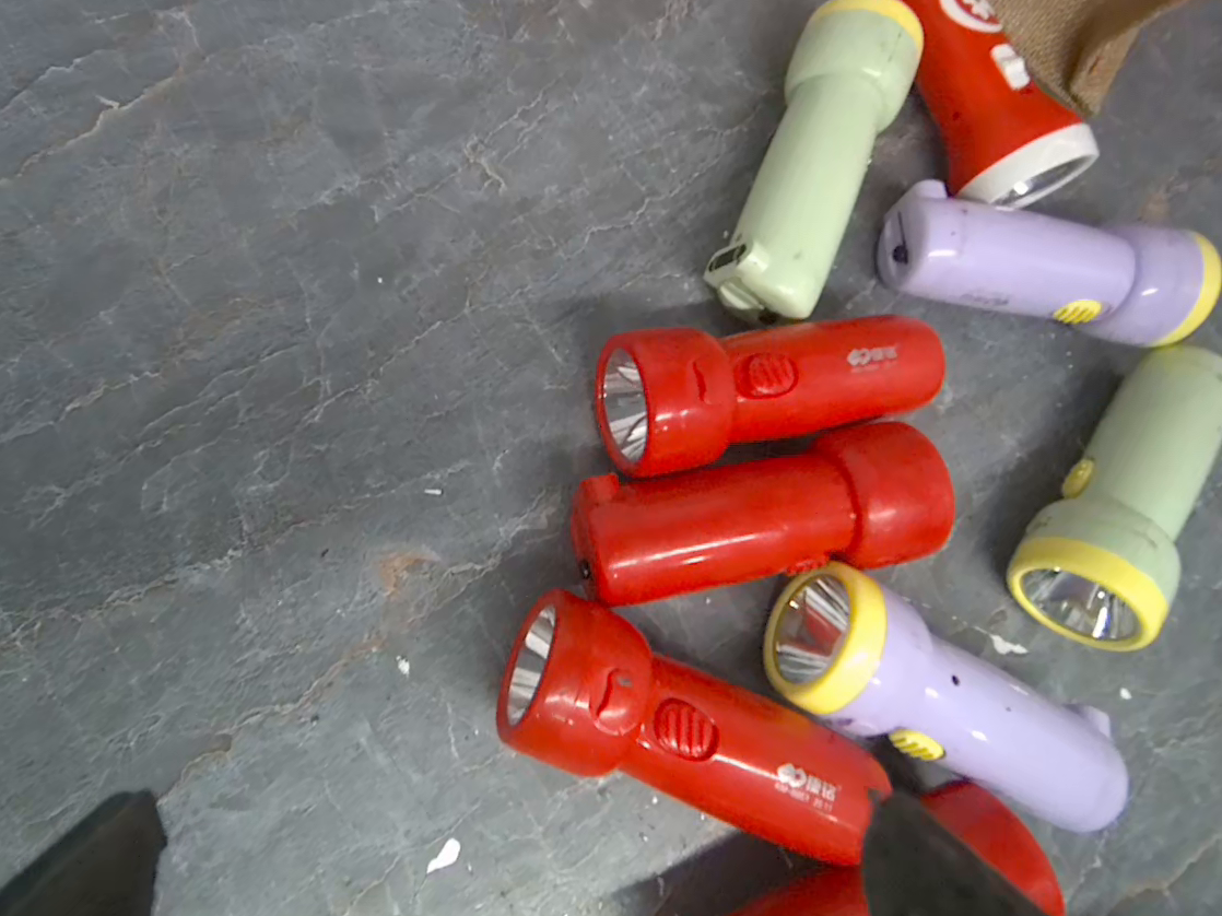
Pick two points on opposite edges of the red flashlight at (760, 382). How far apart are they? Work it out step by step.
True size ≈ 12.3 cm
Edges: (595, 412), (943, 349)
Size in the image = √((943 - 595)² + (412 - 349)²) = 354 px
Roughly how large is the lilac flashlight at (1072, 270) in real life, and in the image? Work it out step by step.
True size ≈ 12.5 cm
Edges: (882, 233), (1215, 298)
Size in the image = √((1215 - 882)² + (298 - 233)²) = 339 px
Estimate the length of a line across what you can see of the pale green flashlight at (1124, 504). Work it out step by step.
True size ≈ 12.1 cm
Edges: (1069, 636), (1191, 346)
Size in the image = √((1191 - 1069)² + (636 - 346)²) = 315 px
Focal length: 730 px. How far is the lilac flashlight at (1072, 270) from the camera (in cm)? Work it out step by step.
Depth = focal length · true size / size in the image = 730 · 12.5 / 339 = 26.9 cm
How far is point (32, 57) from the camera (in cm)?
24.8
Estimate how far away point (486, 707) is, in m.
0.238
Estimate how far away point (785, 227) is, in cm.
25.6
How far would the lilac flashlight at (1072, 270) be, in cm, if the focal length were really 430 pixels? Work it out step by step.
Depth = focal length · true size / size in the image = 430 · 12.5 / 339 = 15.9 cm
